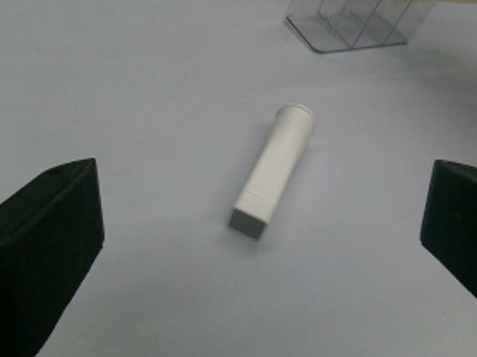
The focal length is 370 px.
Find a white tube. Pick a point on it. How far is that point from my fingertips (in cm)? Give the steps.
Where the fingertips would meet: pixel (270, 198), depth ≈ 11.4 cm
White tube: pixel (292, 127), depth ≈ 22.2 cm
Ahead = object depth − fingertip depth = 22.2 − 11.4 = 10.8 cm
Right of the fingertips ≈ 2.2 cm
Down from the fingertips ≈ -3.5 cm
Straight-line distance = √(ahead² + right² + down²) = √(10.8² + 2.2² + (-3.5)²) = 11.6 cm
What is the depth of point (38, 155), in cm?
20.0
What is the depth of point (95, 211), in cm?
8.8
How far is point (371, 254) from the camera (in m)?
0.204
